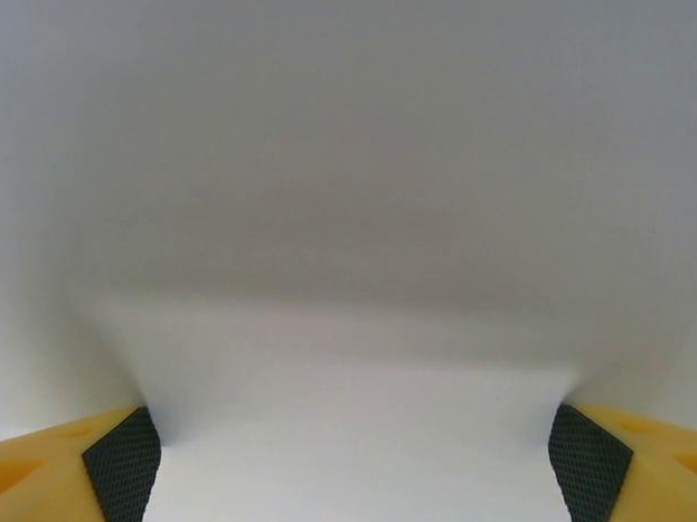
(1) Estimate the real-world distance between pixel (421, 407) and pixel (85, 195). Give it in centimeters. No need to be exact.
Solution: 7 centimeters.
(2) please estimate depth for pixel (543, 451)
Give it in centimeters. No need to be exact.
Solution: 9 centimeters.
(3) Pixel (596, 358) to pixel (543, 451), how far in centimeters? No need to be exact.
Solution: 3 centimeters.
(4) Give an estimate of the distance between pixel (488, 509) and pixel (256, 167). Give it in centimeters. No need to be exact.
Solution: 10 centimeters.
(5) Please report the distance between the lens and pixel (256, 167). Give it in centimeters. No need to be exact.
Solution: 6 centimeters.
